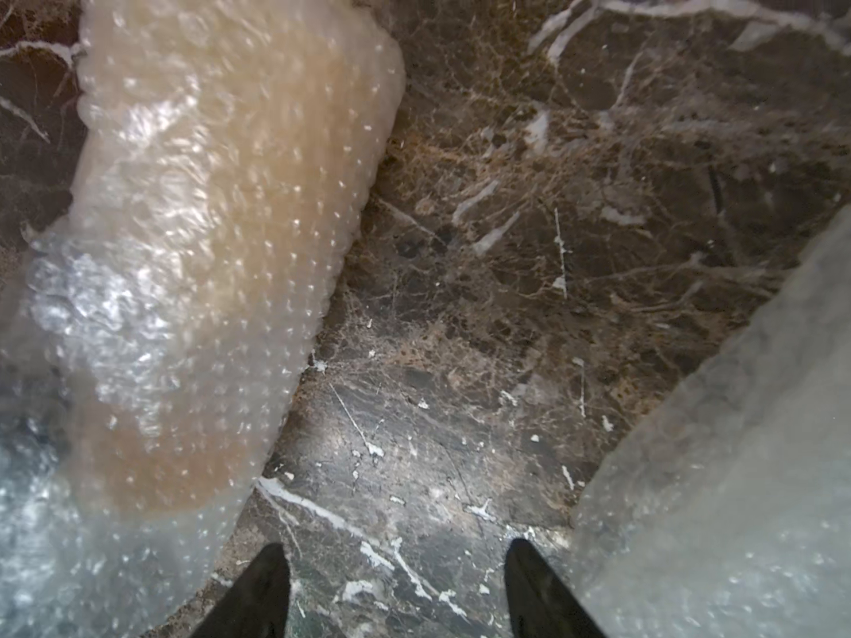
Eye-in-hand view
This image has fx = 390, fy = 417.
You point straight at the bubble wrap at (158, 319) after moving 7 centimetres to the left and 4 centimetres up.
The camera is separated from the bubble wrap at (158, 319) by 12 centimetres.
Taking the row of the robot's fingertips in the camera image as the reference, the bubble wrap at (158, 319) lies above it.
